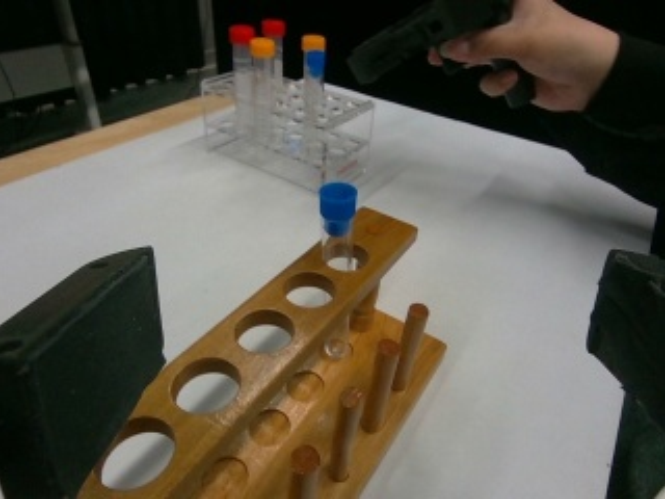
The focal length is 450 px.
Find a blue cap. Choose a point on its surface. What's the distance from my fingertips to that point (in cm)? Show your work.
Where the fingertips would meet: pixel (371, 280), depth ≈ 11.4 cm
Blue cap: pixel (337, 192), depth ≈ 19.1 cm
Forward = object depth - fingertip depth = 19.1 - 11.4 = 7.7 cm
Right of the fingertips ≈ -0.7 cm
Down from the fingertips ≈ -3.2 cm
Distance = sqrt(forward^2 + right^2 + down^2) = sqrt(7.7^2 + (-0.7)^2 + (-3.2)^2) = 8.4 cm
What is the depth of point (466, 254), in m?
0.368
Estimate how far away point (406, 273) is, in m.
0.344
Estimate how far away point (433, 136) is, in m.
0.560
